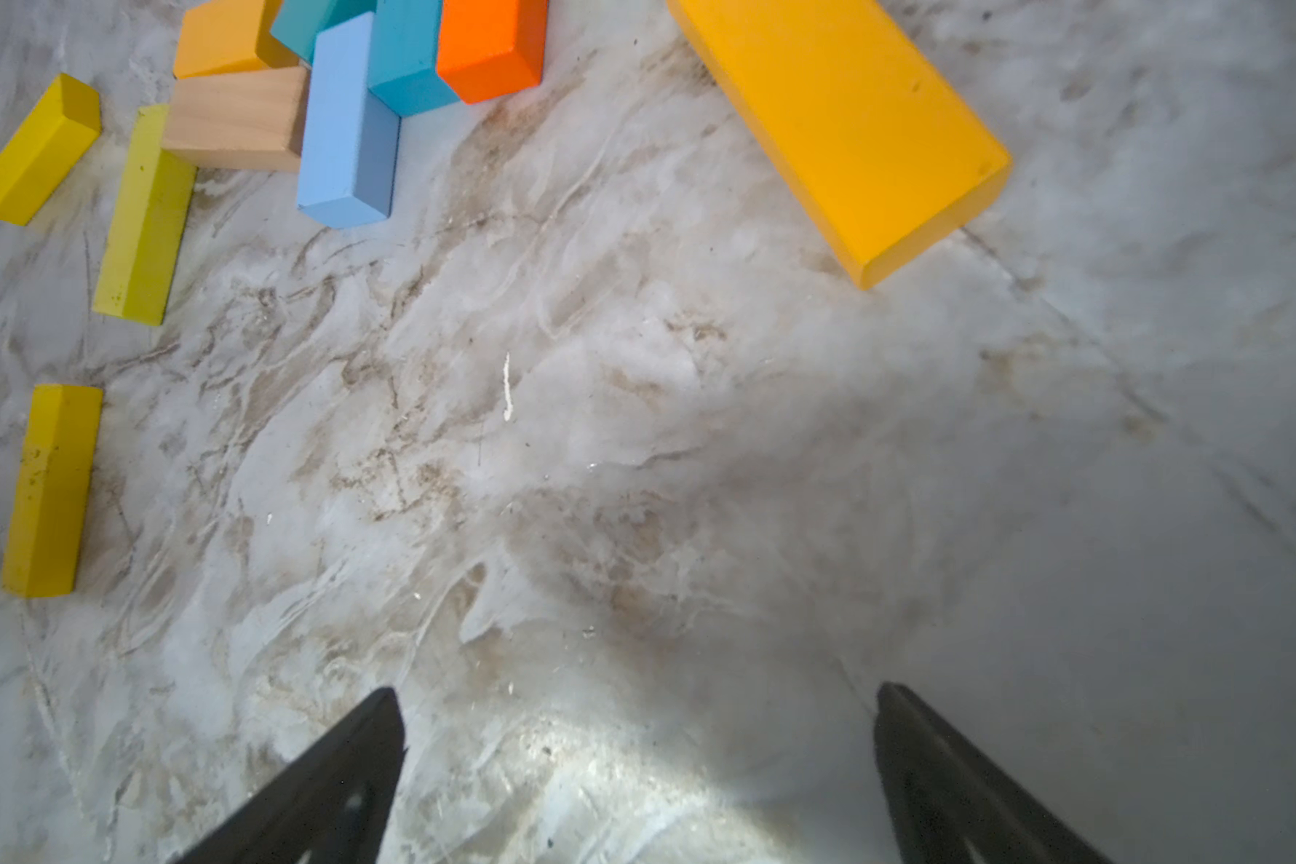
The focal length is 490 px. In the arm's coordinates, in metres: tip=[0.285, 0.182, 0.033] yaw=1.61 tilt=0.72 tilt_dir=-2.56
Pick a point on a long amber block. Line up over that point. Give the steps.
Long amber block: pixel (847, 128)
Spot straight below the gripper: (682, 680)
Gap right in the picture ≈ 0.040 m
Gap up in the picture ≈ 0.108 m
Picture right, in the arm's axes = (cos(yaw), sin(yaw)) = (cos(1.61), sin(1.61)) = (-0.039, 0.999)
Picture up, in the arm's axes = (-sin(yaw), cos(yaw)) = (-0.999, -0.039)
Move = gap right * picture right + gap up * picture up = 0.040 * (-0.039, 0.999) + 0.108 * (-0.999, -0.039) = (-0.109, 0.036) m
Target = tip + move = (0.285, 0.182) + (-0.109, 0.036) = (0.176, 0.218) m
Distance to move = sqrt((-0.109)^2 + 0.036^2) = 0.115 m
Lined up before the move (within 0.02 m)? 0.115 >= 0.02, so no
